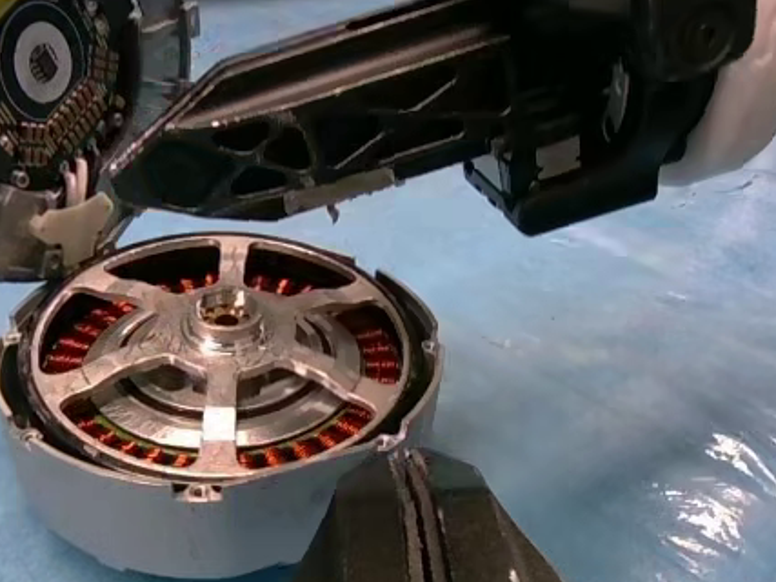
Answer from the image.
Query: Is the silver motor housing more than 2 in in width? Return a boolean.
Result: true
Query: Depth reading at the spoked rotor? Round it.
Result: 6 in
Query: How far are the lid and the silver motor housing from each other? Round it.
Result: 3 in
